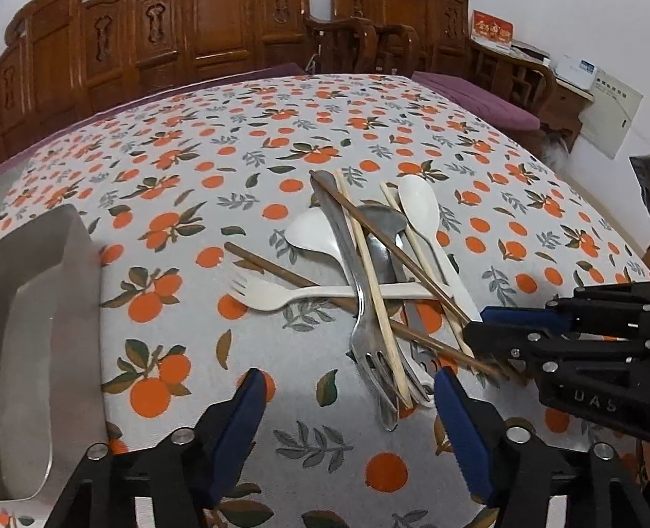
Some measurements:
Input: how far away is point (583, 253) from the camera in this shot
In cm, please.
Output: 25.1 centimetres
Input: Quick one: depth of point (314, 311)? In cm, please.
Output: 19.3 centimetres
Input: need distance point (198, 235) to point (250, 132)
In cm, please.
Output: 19.6 centimetres
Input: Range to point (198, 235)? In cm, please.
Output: 23.8 centimetres
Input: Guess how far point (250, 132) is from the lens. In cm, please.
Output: 37.0 centimetres
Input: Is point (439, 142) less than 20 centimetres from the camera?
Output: No
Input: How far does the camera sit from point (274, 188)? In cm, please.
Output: 28.2 centimetres
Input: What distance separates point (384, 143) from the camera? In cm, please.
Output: 36.1 centimetres
